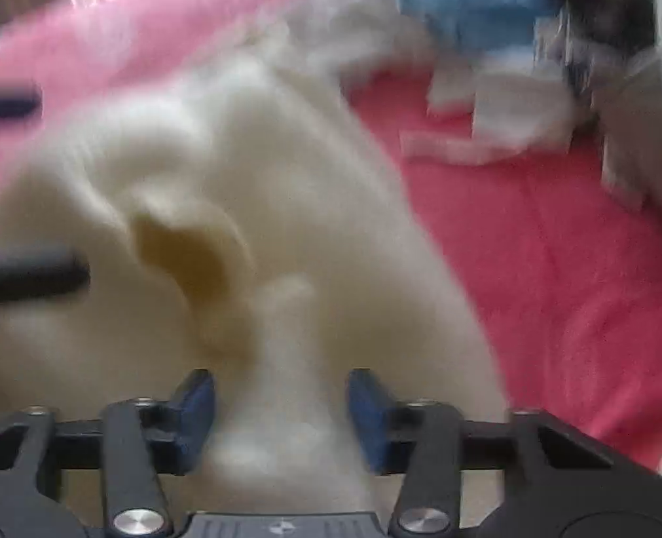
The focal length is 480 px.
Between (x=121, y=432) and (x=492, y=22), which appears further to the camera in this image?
(x=492, y=22)

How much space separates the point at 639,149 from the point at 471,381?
0.224 meters

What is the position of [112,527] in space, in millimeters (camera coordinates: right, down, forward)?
(-28, 35, 54)

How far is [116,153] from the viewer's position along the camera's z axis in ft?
0.533

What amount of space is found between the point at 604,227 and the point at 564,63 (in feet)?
0.414

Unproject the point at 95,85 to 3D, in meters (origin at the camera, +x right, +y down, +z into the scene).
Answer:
(-0.236, -0.188, 0.432)

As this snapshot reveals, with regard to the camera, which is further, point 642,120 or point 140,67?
point 140,67

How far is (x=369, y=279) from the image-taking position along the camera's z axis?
6.07 inches

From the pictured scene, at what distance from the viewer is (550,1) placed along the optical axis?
338 millimetres

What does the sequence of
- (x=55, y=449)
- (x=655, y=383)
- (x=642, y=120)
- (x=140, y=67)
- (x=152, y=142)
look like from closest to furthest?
(x=55, y=449)
(x=152, y=142)
(x=655, y=383)
(x=642, y=120)
(x=140, y=67)

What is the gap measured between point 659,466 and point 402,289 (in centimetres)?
17.2

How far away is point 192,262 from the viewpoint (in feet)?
0.491

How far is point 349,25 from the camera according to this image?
37.7 centimetres

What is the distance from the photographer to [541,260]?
0.264 metres

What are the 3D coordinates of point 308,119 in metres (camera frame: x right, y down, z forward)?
(-0.008, -0.058, 0.185)

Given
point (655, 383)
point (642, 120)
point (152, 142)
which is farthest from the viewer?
point (642, 120)

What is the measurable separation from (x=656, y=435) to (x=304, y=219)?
205 millimetres

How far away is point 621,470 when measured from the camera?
6.7 cm

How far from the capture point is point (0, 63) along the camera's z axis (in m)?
0.523

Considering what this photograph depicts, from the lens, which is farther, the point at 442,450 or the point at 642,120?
the point at 642,120

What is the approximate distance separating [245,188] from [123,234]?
0.046m

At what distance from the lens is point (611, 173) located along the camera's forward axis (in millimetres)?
289
